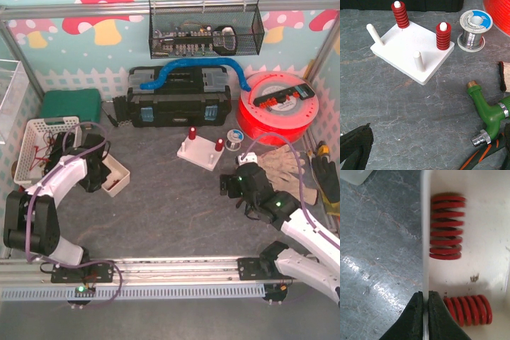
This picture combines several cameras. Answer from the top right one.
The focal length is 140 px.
1. How far would my fingertips travel in a straight line to get to the solder spool at (475, 30)?
The straight-line distance between the gripper tips and the solder spool at (475, 30) is 23.1 cm.
2. How far to the left or right of where the gripper is pointing is the green hose nozzle at (491, 112)?
Taken left-right from the claw, the green hose nozzle at (491, 112) is located 9.6 cm right.
3. how far in front of the tool tip is the green hose nozzle at (491, 112), along the approach
Only counting the approach direction, the green hose nozzle at (491, 112) is forward of the fingertip plane by 11.7 cm.
